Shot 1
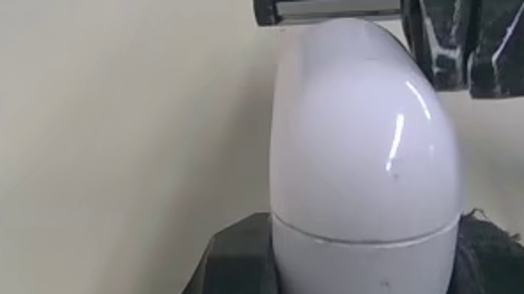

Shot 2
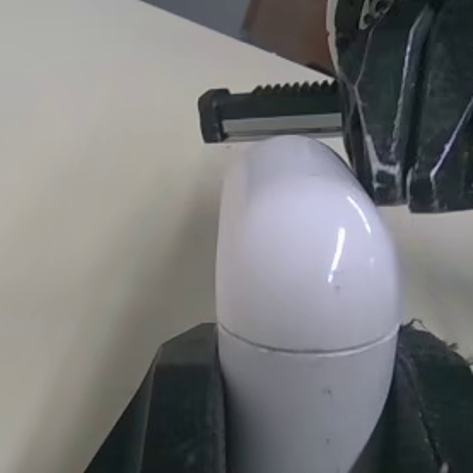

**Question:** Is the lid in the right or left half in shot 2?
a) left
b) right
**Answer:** b) right

